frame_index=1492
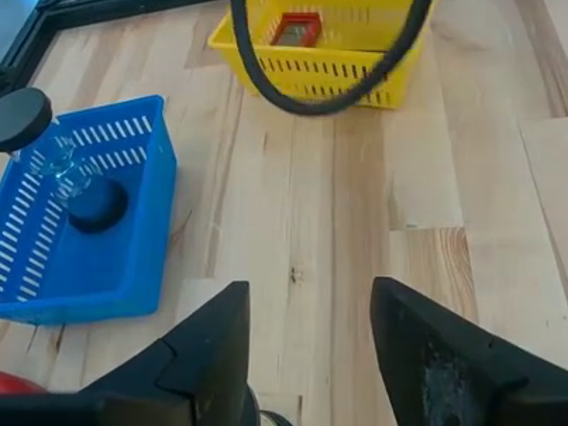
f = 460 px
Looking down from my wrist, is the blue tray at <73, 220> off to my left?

yes

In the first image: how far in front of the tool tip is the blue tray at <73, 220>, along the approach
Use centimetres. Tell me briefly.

About 21.3cm along the axis.

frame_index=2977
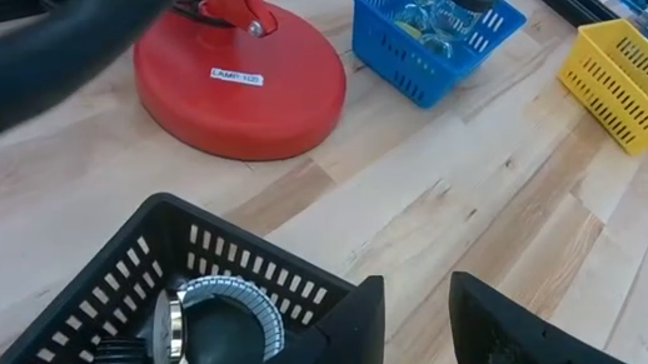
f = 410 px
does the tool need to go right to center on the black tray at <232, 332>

no

